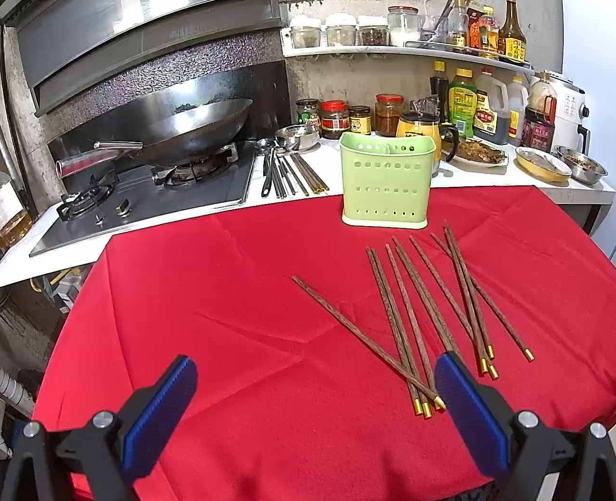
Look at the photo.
Can you see whether the surface at [153, 233] or the surface at [292, 37] is farther from the camera?
surface at [292, 37]

the depth at the surface at [330, 475]? Answer in metres. Digits only.
0.199

Give the depth of the surface at [472, 396] relative to the camera. Answer in metres. Digits only.
0.075

